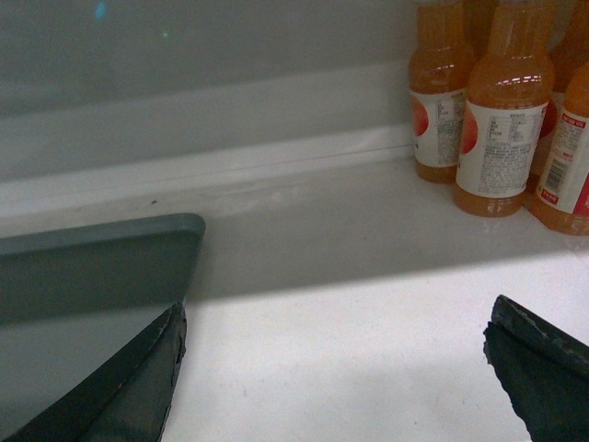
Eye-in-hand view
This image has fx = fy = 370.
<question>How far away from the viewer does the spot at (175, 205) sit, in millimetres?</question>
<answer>Looks like 445 millimetres.</answer>
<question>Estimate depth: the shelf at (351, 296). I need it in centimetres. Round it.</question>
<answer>The shelf at (351, 296) sits about 29 centimetres away.</answer>
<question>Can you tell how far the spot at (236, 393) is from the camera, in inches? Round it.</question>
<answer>About 9 inches.</answer>
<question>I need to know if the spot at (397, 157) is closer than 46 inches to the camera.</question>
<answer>yep</answer>
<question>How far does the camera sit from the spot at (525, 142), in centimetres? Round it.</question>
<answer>30 centimetres.</answer>
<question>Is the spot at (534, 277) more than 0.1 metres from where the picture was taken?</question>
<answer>yep</answer>
